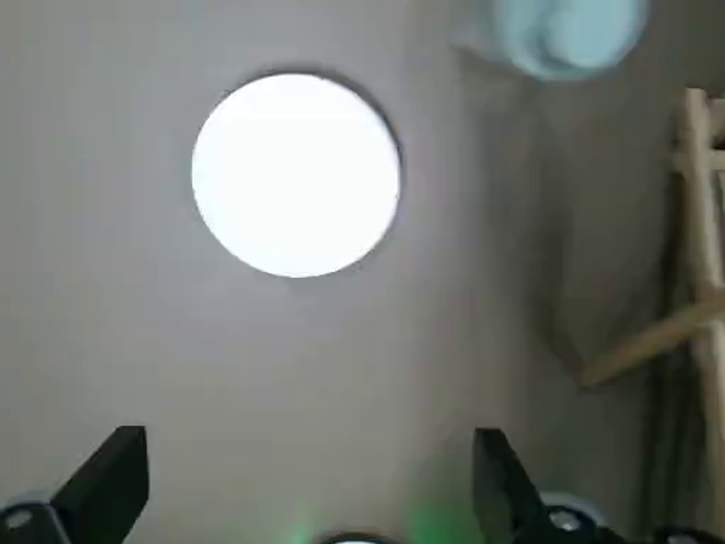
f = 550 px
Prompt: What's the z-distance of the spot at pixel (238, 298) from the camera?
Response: 22.1in.

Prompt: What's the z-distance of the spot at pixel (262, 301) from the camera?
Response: 22.2in.

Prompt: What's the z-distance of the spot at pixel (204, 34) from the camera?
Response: 18.1in.

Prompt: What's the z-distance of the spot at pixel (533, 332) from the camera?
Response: 22.4in.

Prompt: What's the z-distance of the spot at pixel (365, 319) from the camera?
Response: 22.4in.

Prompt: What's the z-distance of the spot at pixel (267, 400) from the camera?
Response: 24.0in.

